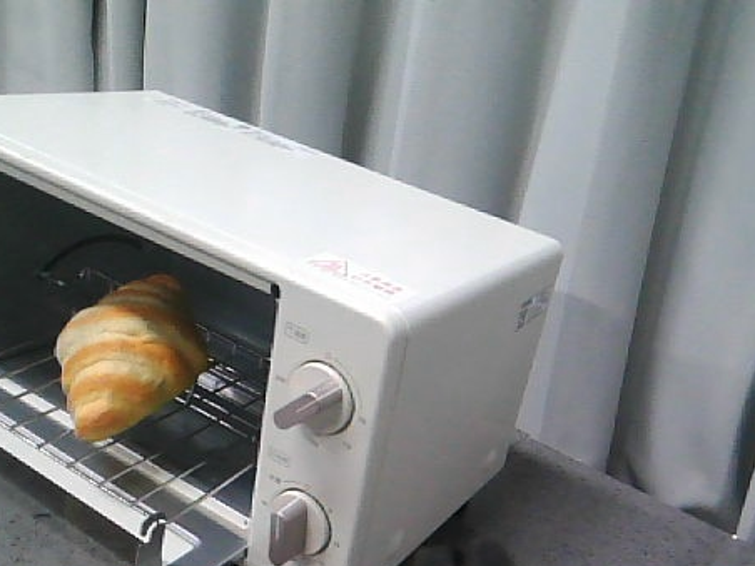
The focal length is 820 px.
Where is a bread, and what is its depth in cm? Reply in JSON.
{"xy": [132, 349], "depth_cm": 46.8}
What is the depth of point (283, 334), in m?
0.403
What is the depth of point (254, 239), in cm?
41.2
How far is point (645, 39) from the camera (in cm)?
56.3
